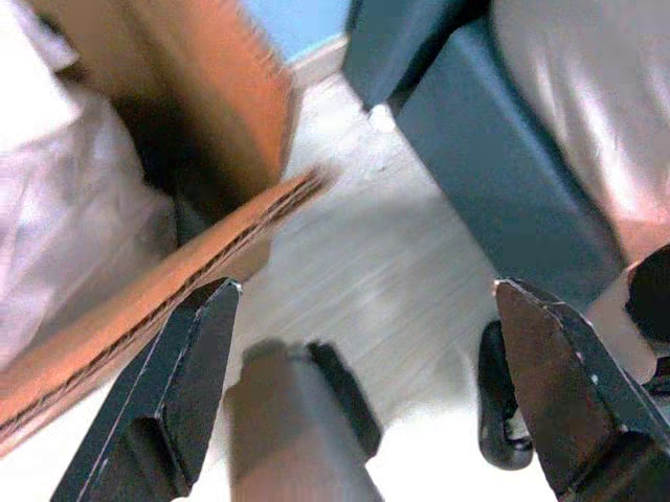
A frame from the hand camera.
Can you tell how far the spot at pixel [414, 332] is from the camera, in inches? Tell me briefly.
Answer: The spot at pixel [414, 332] has a depth from the camera of 23.6 in.
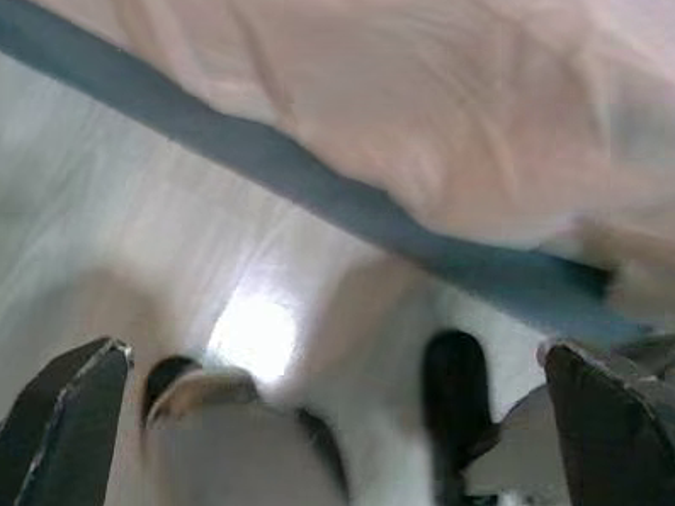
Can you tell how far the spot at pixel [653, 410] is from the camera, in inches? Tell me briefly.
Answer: The spot at pixel [653, 410] has a depth from the camera of 3.4 in.
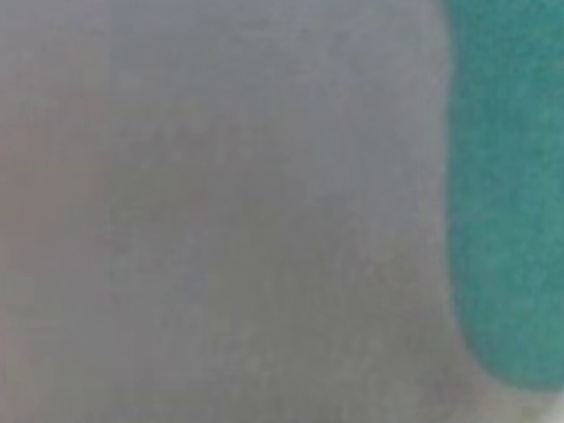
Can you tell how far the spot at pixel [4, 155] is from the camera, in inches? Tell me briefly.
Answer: The spot at pixel [4, 155] has a depth from the camera of 2.6 in.
